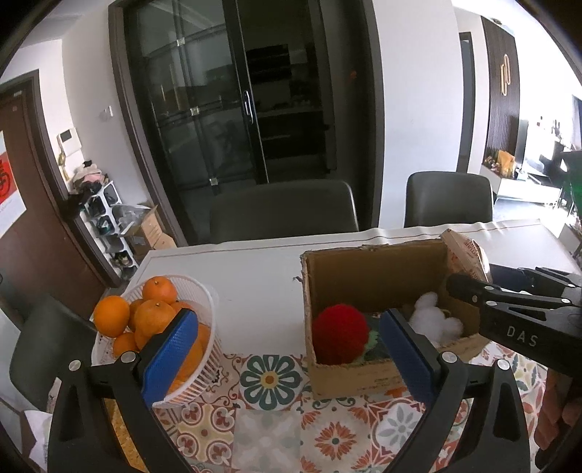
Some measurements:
viewer distance to the patterned tile cloth at pixel 269,429 = 23.3 cm
farthest of the red pompom at pixel 339,333 and point 230,151 = point 230,151
nearest pick (point 240,140, point 212,394) = point 212,394
closer one (point 305,129, point 244,98) = point 244,98
more remote of point 453,215 and point 261,336 = point 453,215
d(the red pompom at pixel 339,333, point 240,140) = 131.7 cm
spatial distance point 305,129 to the patterned tile cloth at pixel 269,429 = 174.2 cm
